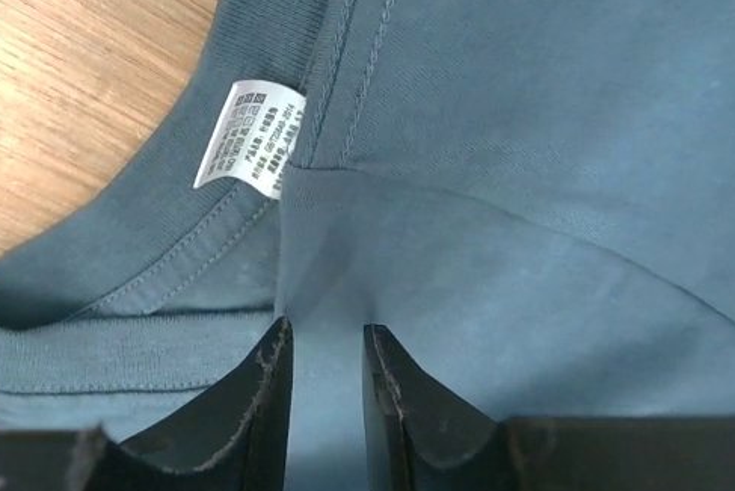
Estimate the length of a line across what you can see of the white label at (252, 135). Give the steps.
True span ≈ 2.4 cm
Endpoints: (239, 180), (268, 82)
Span in pixels = √((268 − 239)² + (180 − 82)²) = 102 px
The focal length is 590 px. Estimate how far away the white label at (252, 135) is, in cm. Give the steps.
Depth = focal length × true span / span in pixels = 590 × 2.4 / 102 = 13.9 cm
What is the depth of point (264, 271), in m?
0.153
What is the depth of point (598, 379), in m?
0.173
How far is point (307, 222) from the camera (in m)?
0.139
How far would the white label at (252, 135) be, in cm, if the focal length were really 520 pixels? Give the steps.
Depth = focal length × true span / span in pixels = 520 × 2.4 / 102 = 12.2 cm
